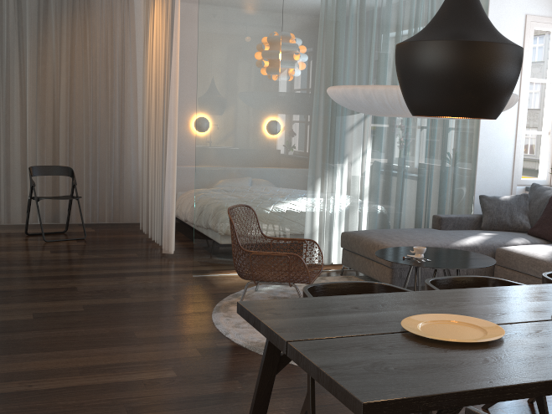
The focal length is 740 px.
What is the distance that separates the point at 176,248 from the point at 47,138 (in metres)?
2.25

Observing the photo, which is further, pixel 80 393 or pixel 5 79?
pixel 5 79

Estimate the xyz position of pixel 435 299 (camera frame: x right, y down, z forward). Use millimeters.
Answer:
(654, 380, 2986)

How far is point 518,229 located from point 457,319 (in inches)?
174

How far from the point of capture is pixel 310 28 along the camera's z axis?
259 inches

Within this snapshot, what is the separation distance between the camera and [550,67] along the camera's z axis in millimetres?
42502

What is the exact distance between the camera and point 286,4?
6.47m

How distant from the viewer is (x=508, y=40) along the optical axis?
2275 mm

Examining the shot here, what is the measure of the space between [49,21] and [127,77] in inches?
40.8

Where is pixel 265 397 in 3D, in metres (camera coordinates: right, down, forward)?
(-0.04, 0.75, 2.89)

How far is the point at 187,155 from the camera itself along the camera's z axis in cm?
969

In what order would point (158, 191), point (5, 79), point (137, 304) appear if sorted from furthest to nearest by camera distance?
point (5, 79) > point (158, 191) > point (137, 304)

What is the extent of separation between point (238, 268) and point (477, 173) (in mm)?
2970

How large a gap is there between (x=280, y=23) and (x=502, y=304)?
4136 mm

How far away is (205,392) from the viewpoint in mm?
3735

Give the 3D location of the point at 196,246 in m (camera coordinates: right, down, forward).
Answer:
(-0.69, 0.34, 6.46)

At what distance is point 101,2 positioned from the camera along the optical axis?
346 inches

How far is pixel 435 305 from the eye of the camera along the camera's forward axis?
9.47 ft

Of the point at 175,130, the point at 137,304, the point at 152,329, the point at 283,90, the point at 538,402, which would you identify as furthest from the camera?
the point at 175,130

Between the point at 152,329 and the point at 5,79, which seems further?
the point at 5,79

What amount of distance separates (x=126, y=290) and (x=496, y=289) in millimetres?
3433

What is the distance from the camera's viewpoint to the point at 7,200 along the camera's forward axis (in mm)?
8679
